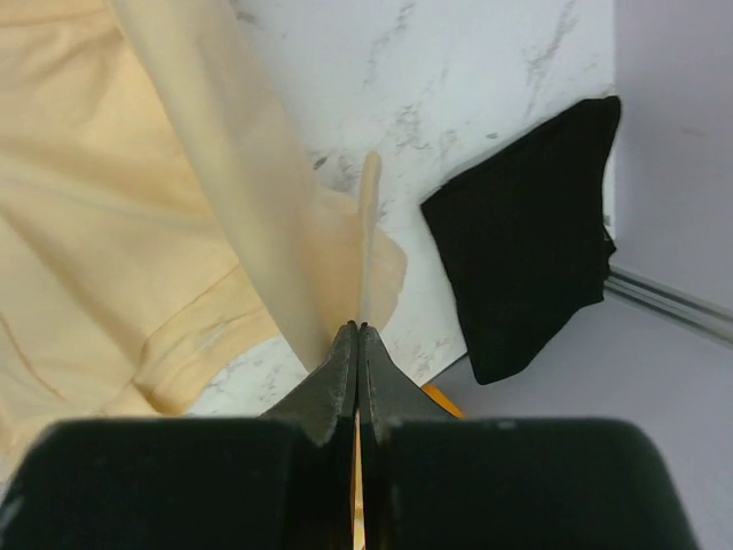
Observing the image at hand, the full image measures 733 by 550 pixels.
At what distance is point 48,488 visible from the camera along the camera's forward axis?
0.102ft

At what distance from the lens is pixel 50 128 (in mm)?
250

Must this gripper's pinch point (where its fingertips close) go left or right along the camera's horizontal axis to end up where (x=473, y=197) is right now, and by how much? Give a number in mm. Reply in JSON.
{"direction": "right", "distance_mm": 99}

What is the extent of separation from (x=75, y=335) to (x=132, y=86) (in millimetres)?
161

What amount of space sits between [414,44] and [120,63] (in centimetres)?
20.6

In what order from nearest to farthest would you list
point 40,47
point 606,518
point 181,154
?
point 606,518
point 40,47
point 181,154

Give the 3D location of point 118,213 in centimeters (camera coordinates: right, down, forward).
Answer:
(-15.6, -4.0, 28.3)

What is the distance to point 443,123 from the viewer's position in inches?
15.04

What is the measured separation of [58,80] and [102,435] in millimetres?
282

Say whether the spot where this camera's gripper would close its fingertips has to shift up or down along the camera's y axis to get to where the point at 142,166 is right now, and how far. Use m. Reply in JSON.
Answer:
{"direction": "up", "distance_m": 0.089}

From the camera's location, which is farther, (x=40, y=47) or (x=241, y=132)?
(x=241, y=132)

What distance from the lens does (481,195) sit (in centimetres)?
40.4

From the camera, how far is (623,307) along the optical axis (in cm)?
58.7

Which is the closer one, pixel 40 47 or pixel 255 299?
pixel 40 47

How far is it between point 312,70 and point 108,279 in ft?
0.648

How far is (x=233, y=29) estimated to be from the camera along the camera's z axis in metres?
0.274

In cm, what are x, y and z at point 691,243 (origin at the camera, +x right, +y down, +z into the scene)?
(36.8, -3.7, 49.9)

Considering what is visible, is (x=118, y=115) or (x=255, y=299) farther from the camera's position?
(x=255, y=299)

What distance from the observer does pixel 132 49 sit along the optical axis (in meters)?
0.253

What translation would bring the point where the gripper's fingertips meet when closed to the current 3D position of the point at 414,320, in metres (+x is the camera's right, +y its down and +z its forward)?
(0.052, 0.024, 0.303)

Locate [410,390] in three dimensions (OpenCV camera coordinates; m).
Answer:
(0.010, 0.024, 0.093)

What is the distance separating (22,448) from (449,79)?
0.417 m

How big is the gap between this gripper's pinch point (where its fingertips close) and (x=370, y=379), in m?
0.051

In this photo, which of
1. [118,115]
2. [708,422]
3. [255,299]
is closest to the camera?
[118,115]

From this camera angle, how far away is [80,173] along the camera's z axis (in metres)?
0.265

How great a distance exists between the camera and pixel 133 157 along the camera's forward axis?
0.276m

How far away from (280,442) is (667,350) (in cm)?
60.6
